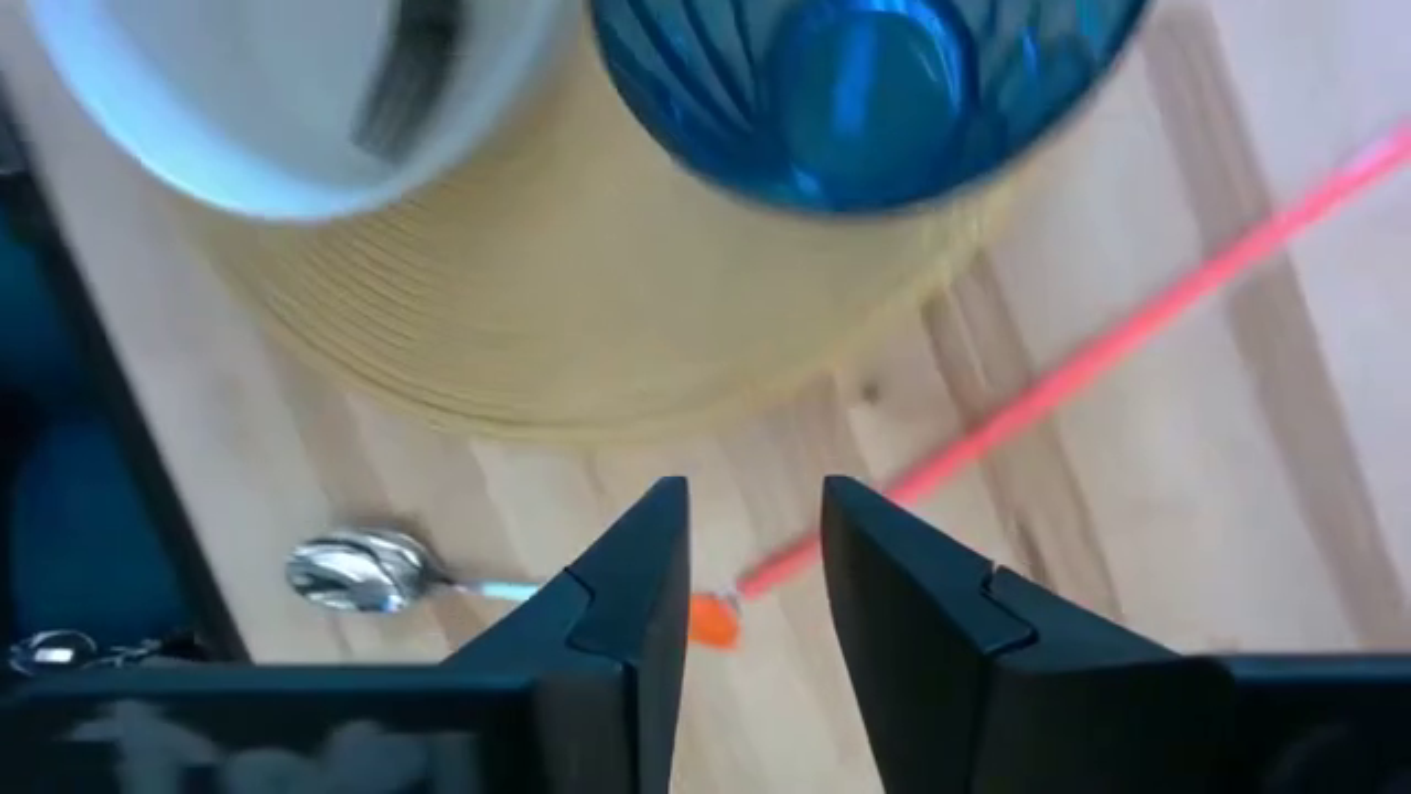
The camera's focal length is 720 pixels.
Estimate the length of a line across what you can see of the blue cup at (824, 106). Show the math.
Physical size: about 6.8 cm
Opposite edges: (629, 106), (1074, 106)
Size in pixels = 1074 - 629 = 445 px
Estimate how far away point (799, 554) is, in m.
0.24
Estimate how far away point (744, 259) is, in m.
0.23
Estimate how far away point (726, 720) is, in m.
0.26
